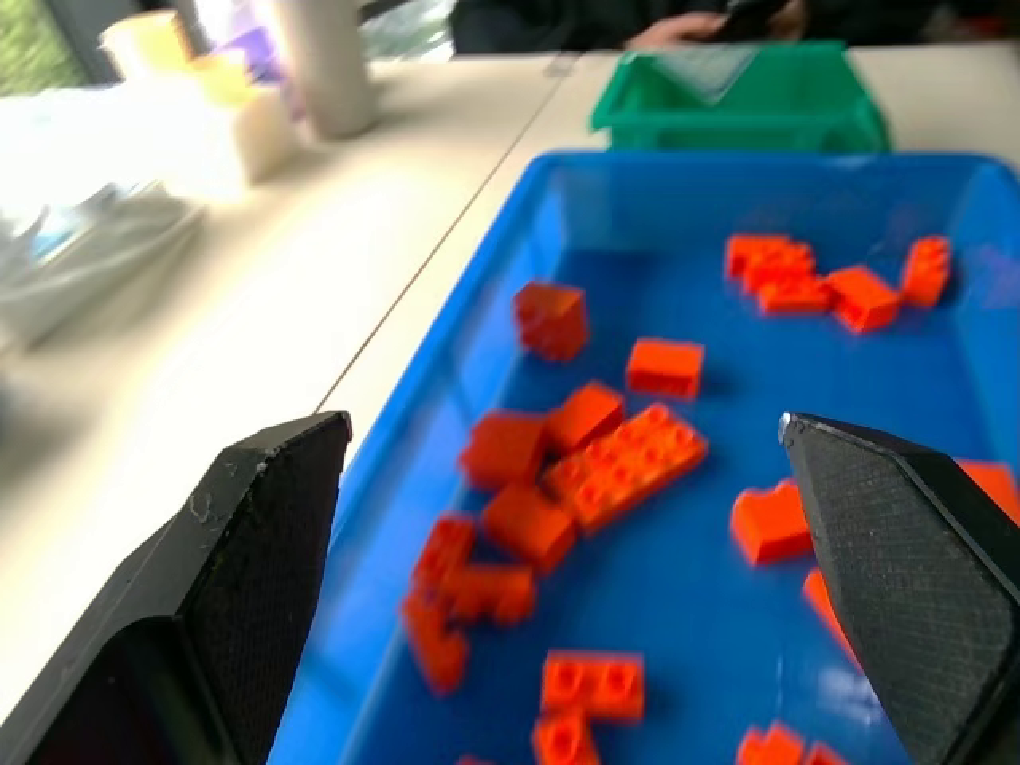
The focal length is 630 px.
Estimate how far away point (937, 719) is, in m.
0.063
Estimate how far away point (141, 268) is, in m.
0.416
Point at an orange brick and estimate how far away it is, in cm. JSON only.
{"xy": [596, 684], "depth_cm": 18.3}
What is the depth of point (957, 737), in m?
0.061
